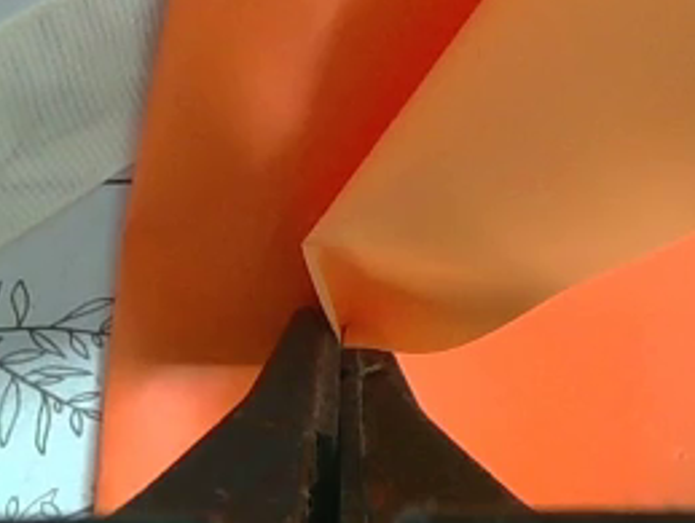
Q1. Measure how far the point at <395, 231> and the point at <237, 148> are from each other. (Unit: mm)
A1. Going straight from the point at <395, 231> to the point at <237, 148> covers 24mm.

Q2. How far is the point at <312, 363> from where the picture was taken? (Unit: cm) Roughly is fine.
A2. From where the picture was taken, the point at <312, 363> is about 12cm away.

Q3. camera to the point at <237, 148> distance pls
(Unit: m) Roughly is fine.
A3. The distance from the camera to the point at <237, 148> is 0.13m.

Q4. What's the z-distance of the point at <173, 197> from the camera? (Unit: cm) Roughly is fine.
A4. The camera sees the point at <173, 197> at a depth of 13cm.

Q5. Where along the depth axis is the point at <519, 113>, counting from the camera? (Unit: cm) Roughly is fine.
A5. The camera is separated from the point at <519, 113> by 13cm.

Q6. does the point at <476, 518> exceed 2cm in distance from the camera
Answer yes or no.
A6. Yes.

